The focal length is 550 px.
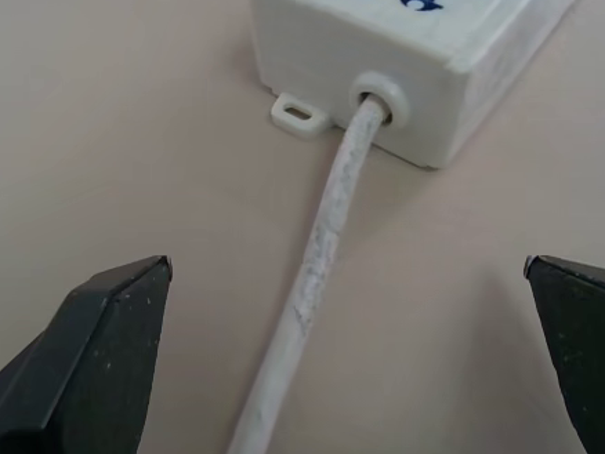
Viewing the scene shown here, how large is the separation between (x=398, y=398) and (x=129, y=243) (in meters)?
0.064

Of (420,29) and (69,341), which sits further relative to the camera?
(420,29)

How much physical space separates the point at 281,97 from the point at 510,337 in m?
0.078

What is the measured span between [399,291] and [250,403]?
3.6cm

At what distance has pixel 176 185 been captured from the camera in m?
0.126

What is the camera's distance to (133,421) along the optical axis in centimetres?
8.0

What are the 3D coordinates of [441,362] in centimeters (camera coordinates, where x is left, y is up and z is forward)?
(-2.6, -2.5, 10.0)

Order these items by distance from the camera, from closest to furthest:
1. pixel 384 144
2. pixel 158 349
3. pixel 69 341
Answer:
pixel 69 341, pixel 158 349, pixel 384 144

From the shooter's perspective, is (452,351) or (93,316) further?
(452,351)

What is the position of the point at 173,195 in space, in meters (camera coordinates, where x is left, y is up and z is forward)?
(0.029, 0.007, 0.124)

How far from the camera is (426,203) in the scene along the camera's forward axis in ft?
0.394

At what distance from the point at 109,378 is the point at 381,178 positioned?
0.076m

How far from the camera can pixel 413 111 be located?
0.382ft

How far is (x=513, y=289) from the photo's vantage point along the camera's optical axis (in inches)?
4.26

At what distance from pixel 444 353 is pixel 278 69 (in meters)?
0.078

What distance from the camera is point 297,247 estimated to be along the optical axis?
11.5 cm

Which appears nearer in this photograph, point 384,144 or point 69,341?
point 69,341

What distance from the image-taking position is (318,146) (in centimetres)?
13.3

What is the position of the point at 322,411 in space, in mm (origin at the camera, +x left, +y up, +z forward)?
(-3, -32, 95)

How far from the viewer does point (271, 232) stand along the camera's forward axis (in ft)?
0.384

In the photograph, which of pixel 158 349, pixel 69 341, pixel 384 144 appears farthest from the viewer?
pixel 384 144

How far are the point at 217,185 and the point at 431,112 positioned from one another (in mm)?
50

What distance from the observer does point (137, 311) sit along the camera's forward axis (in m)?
0.083
